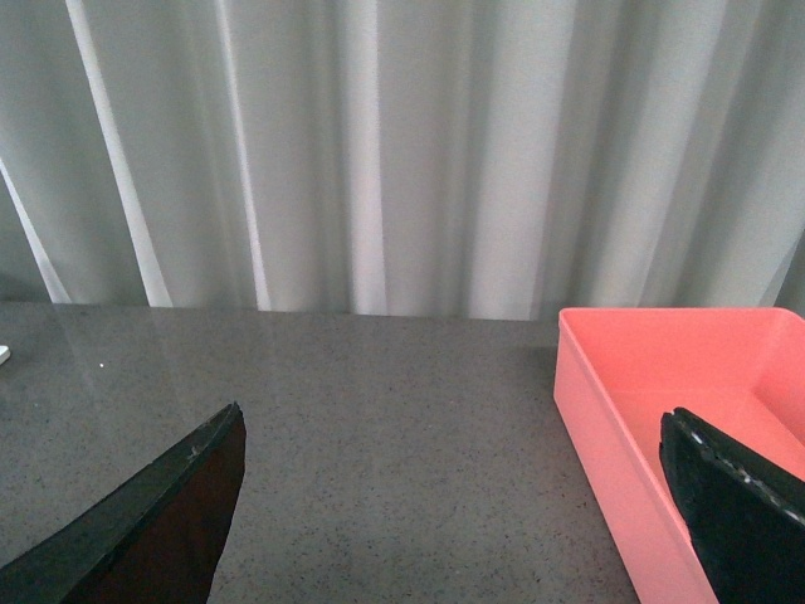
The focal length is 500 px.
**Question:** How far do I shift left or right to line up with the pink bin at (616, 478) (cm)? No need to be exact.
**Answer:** 15 cm right.

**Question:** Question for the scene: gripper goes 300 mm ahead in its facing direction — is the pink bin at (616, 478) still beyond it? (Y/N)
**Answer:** N.

